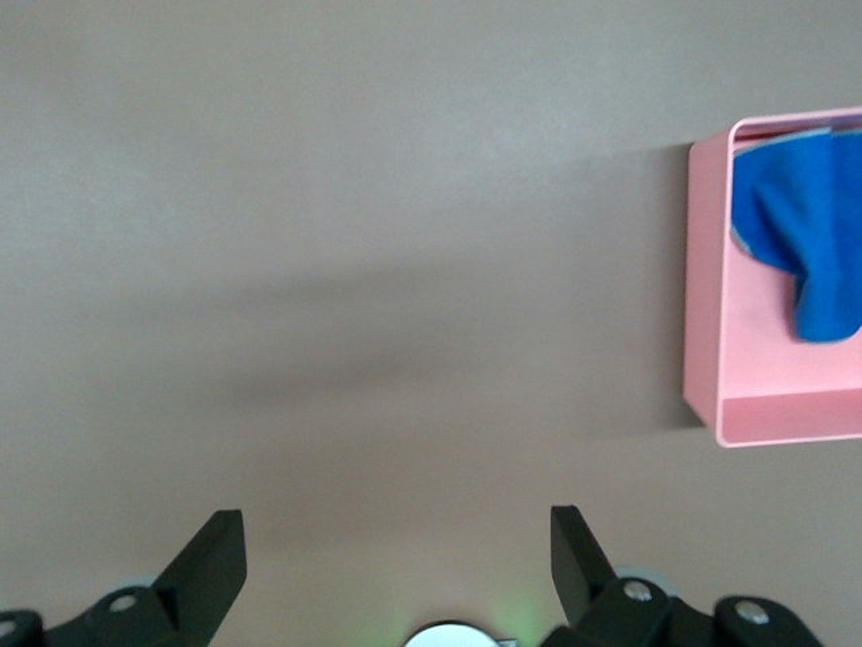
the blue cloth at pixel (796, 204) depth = 0.538 m.
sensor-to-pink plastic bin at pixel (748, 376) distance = 0.624 m.
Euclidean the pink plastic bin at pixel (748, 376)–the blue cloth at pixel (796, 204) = 0.207 m.
